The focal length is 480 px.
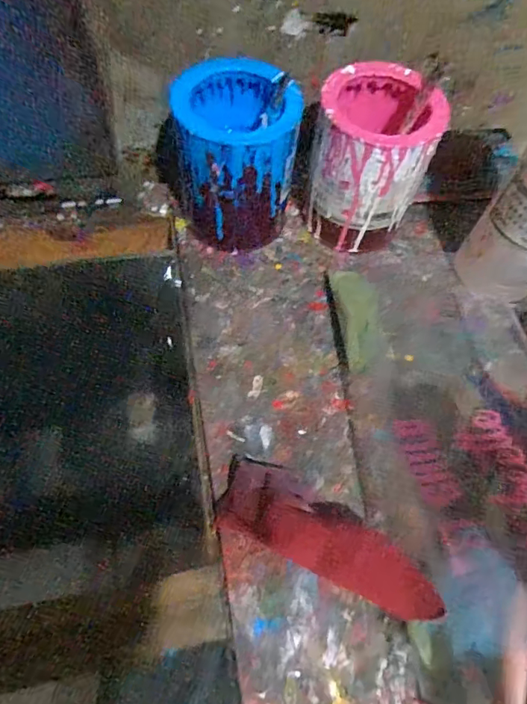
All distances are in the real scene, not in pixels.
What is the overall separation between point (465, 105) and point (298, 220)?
0.240m

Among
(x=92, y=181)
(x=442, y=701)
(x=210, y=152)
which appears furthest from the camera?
(x=92, y=181)

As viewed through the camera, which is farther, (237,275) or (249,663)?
(237,275)

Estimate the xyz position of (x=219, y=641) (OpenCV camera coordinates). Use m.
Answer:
(-0.032, 0.207, 0.347)

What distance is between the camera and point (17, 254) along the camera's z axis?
0.528 meters

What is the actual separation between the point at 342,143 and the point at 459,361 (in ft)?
0.742

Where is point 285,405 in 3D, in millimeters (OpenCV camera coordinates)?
(19, 47, 428)

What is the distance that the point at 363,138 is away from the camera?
15.73 inches

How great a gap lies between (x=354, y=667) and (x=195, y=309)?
12.61 inches

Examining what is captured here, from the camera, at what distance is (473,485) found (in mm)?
392

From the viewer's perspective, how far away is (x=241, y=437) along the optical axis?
410 mm

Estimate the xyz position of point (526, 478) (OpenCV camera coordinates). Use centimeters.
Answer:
(20.8, 10.0, 38.3)

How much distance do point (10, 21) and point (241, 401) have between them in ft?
1.239

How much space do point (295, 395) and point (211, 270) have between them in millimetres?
157

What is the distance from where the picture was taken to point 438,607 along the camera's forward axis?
30.1 cm

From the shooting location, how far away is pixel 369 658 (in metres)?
0.341

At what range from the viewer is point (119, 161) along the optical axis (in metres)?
0.535

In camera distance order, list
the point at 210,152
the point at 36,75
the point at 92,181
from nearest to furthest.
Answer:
the point at 210,152
the point at 36,75
the point at 92,181

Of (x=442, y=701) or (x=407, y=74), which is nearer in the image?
(x=442, y=701)

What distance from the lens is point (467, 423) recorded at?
0.420 metres

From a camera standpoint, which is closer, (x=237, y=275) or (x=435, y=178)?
(x=237, y=275)

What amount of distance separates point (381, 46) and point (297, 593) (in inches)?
20.53

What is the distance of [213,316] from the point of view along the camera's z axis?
1.528 ft
